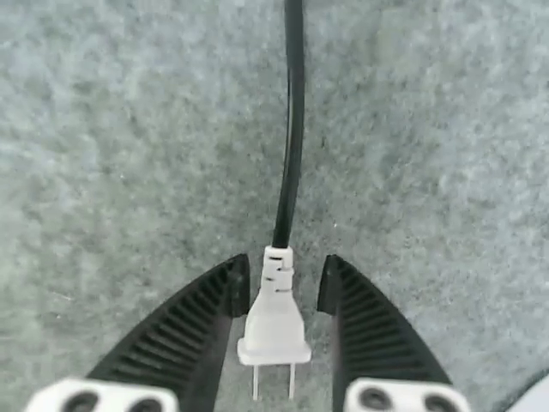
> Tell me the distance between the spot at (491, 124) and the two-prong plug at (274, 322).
roughly 106 mm
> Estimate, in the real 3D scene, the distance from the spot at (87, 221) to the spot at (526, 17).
roughly 166 mm
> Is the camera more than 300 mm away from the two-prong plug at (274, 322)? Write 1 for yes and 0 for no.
0
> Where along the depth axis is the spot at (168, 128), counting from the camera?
I'd say 124 mm.
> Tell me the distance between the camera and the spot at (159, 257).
The camera is 129 mm from the spot at (159, 257).
